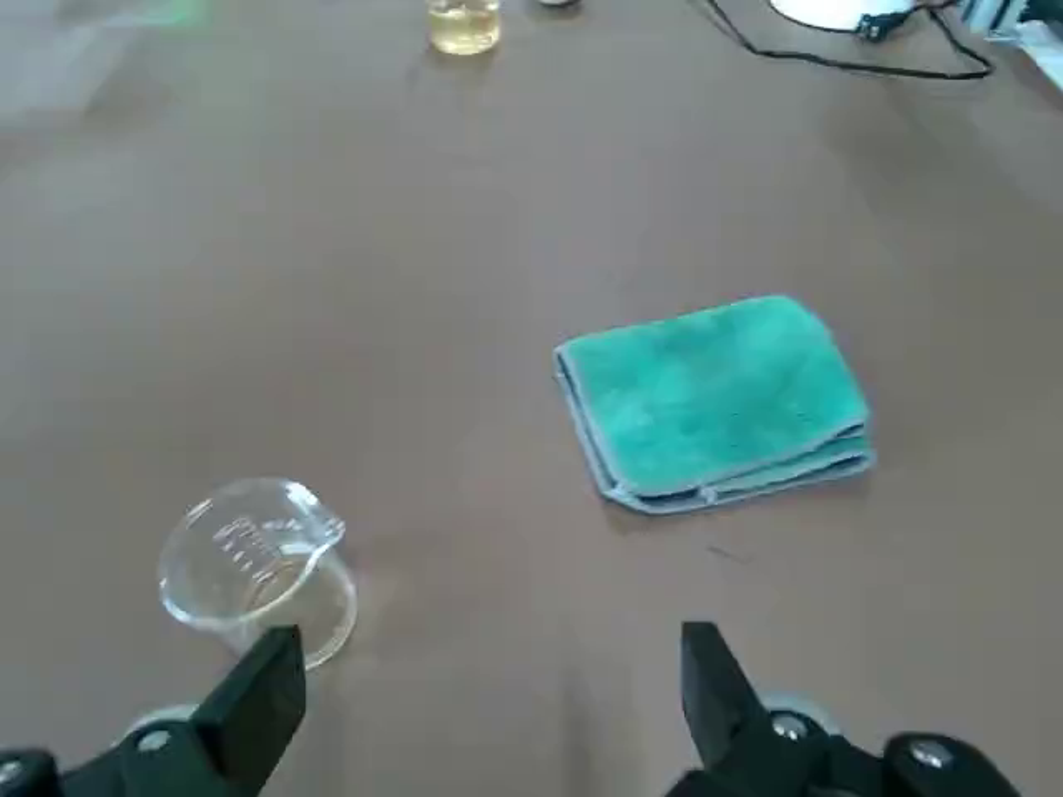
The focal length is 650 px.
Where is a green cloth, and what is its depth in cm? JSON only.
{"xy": [706, 407], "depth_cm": 34.1}
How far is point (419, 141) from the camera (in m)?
0.53
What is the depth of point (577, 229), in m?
0.46
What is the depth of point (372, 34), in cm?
66.2
